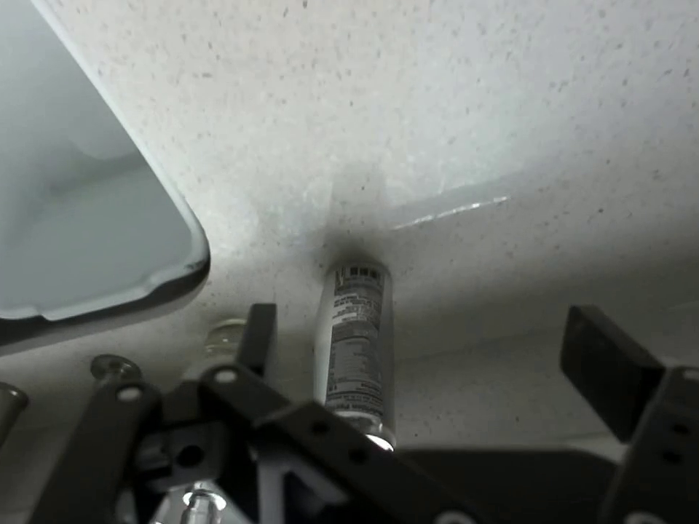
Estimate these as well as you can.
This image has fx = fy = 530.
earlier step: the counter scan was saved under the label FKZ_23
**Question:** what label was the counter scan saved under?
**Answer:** FKZ_23

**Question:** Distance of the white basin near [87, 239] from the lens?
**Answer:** 570 millimetres.

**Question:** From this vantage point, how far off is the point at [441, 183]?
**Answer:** 389 millimetres.

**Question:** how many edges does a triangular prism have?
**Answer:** a triangular prism has nine edges.

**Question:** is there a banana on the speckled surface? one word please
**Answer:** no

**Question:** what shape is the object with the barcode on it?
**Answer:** a cylinder

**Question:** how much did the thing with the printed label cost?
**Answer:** i can't tell its price from a photo.

